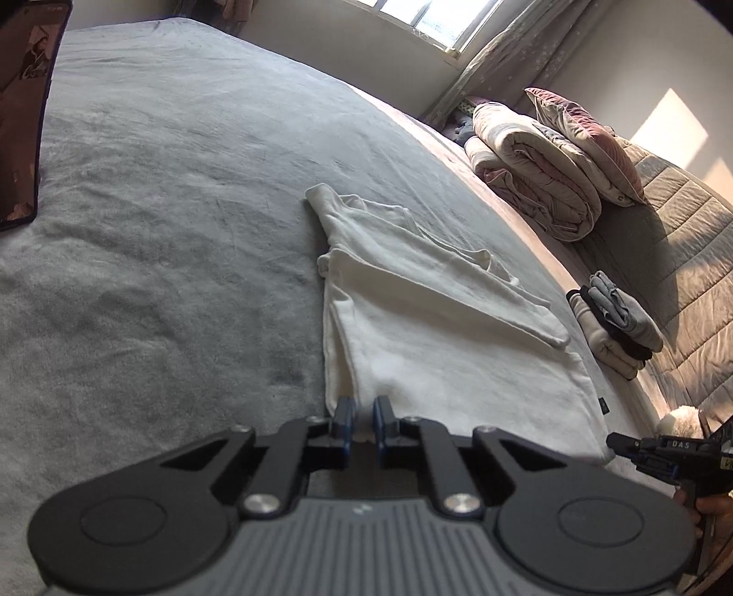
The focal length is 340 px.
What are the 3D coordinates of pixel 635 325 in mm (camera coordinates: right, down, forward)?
(500, 5, 478)

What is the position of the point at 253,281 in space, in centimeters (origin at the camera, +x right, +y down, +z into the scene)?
(-7.3, -2.8, 22.3)

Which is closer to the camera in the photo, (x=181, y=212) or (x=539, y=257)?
(x=181, y=212)

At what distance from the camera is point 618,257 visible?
0.988 meters

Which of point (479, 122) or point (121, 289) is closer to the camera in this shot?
point (121, 289)

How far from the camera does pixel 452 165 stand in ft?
3.078

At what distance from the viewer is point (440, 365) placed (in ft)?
0.817

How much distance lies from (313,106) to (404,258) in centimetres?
53.9

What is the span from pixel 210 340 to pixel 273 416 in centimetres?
5.5

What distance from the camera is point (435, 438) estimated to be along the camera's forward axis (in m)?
0.091

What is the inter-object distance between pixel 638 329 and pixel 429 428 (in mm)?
629

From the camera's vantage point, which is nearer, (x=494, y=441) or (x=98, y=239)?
(x=494, y=441)

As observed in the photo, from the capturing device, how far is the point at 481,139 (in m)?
1.185

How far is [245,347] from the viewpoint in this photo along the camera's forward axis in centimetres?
18.8

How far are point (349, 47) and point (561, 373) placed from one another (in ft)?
8.245

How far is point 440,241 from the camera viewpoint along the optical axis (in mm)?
444

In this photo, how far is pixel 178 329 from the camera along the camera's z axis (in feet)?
0.557
